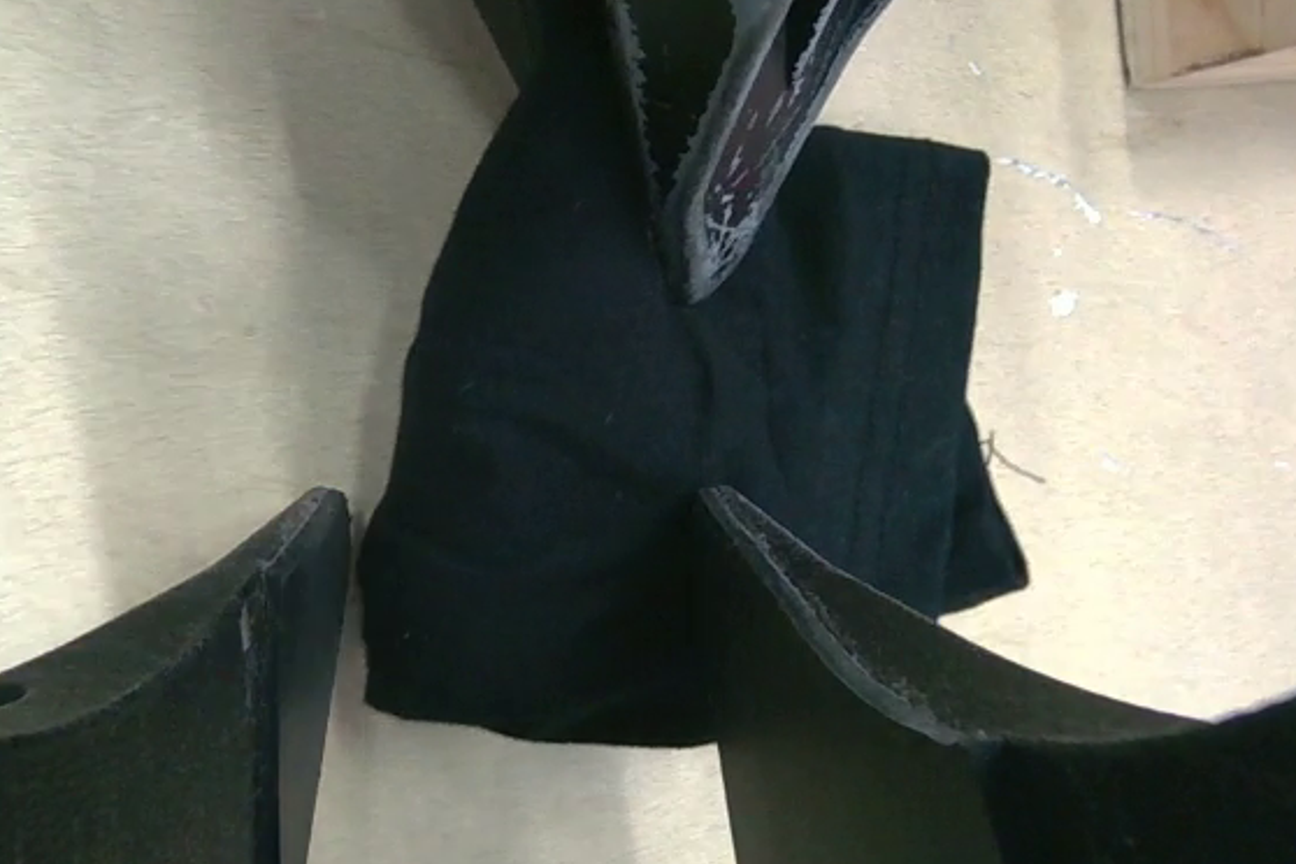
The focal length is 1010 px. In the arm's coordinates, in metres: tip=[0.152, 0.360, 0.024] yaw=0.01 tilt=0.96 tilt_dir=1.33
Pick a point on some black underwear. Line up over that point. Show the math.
Black underwear: at (551, 412)
Where the gripper would land: (521, 507)
Gap right in the image ~ 0.002 m
Gap up in the image ~ 0.014 m
Image right, in the arm's axes = (cos(yaw), sin(yaw)) = (cos(0.01), sin(0.01)) = (1.000, 0.010)
Image up, in the arm's axes = (-sin(yaw), cos(yaw)) = (-0.010, 1.000)
Move = gap right * image right + gap up * image up = 0.002 * (1.000, 0.010) + 0.014 * (-0.010, 1.000) = (0.002, 0.014) m
New position = tip + move = (0.152, 0.360) + (0.002, 0.014) = (0.154, 0.374) m
Distance to move = sqrt(0.002**2 + 0.014**2) = 0.014 m
Lined up to begin with (within 0.02 m)? 0.014 < 0.02, so yes
